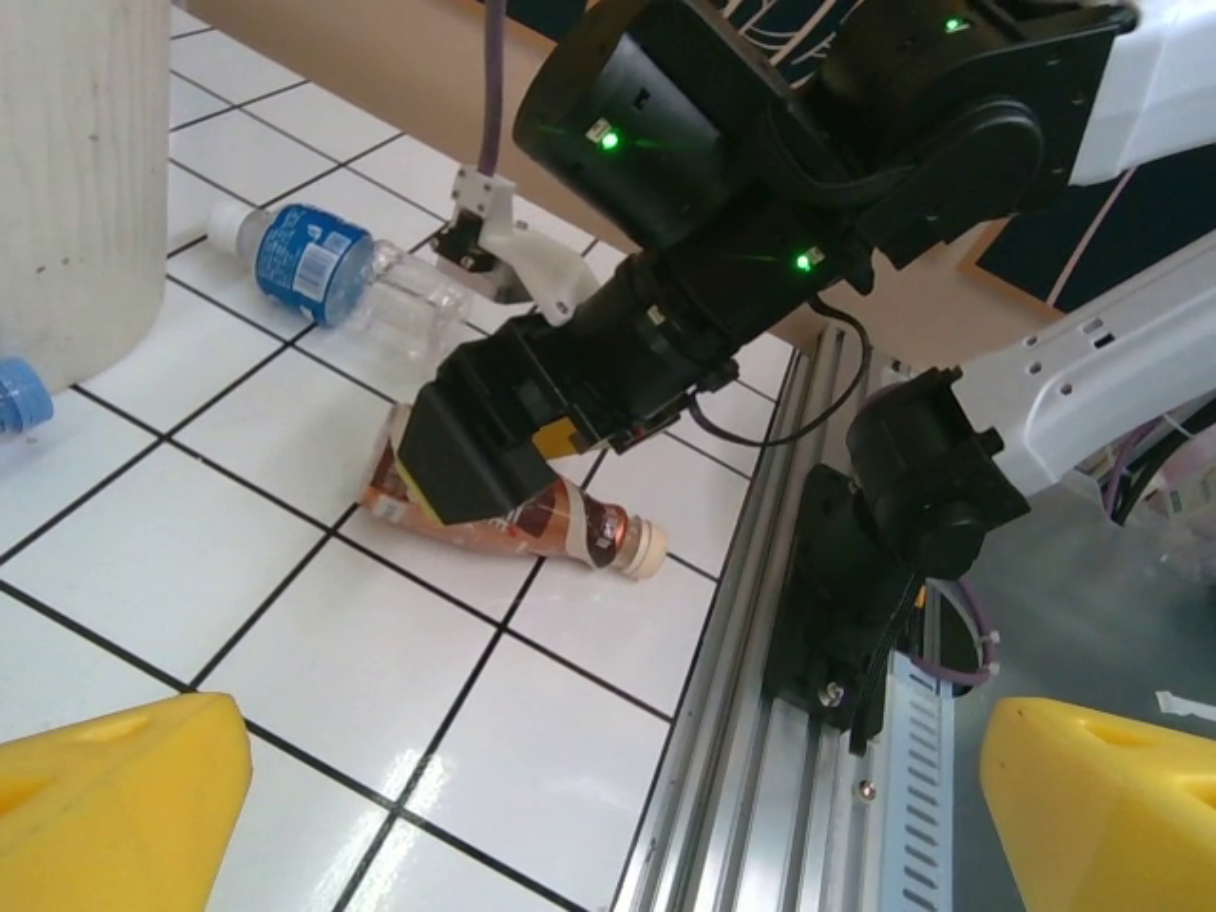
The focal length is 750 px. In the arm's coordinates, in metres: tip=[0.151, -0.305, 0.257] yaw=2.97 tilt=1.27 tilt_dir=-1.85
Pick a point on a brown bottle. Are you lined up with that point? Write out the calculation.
Brown bottle: at (563, 523)
Where the gripper would land if lowered straight down: below the picture
Error right in the picture ~ 0.049 m
Error up in the picture ~ 0.211 m
Picture right, in the arm's axes = (cos(yaw), sin(yaw)) = (cos(2.97), sin(2.97)) = (-0.985, 0.171)
Picture up, in the arm's axes = (-sin(yaw), cos(yaw)) = (-0.171, -0.985)
Move = error right * picture right + error up * picture up = 0.049 * (-0.985, 0.171) + 0.211 * (-0.171, -0.985) = (-0.084, -0.199) m
New position = tip + move = (0.151, -0.305) + (-0.084, -0.199) = (0.067, -0.504) m
Distance to move = sqrt((-0.084)**2 + (-0.199)**2) = 0.216 m
Lined up (within 0.02 m)? 0.216 >= 0.02, so no
